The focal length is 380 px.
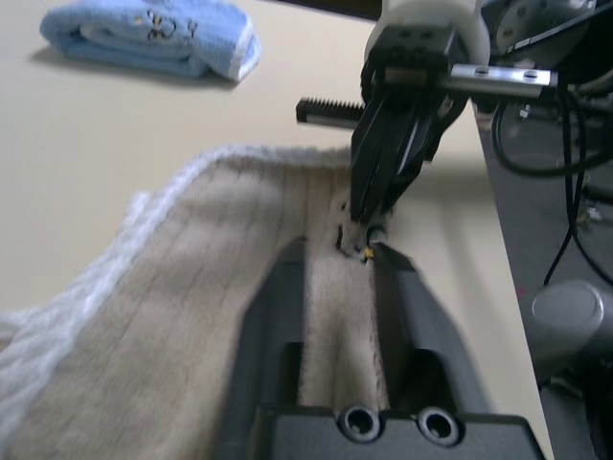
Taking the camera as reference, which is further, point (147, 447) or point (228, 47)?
point (228, 47)

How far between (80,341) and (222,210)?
3.77 inches

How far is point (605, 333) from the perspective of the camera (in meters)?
0.366

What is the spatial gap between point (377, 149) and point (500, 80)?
0.077 meters

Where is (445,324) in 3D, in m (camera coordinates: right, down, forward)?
(0.034, 0.022, 0.091)

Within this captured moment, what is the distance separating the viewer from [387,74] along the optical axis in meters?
0.198

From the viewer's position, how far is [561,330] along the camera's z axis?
0.389m

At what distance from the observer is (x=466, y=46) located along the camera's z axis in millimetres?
210

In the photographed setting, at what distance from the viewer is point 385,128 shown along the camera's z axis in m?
0.186

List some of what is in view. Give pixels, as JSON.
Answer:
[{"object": "towel", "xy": [339, 316]}]

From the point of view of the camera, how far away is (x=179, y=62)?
0.343 meters

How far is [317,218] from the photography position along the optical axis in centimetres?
21.9

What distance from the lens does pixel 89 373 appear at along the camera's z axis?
139 mm

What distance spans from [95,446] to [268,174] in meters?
0.163

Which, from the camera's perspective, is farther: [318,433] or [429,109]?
[429,109]

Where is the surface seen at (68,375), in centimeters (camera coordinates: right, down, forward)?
(-8.6, 5.2, 13.6)

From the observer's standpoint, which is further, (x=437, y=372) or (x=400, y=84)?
(x=400, y=84)

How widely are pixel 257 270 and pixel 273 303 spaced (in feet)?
0.328
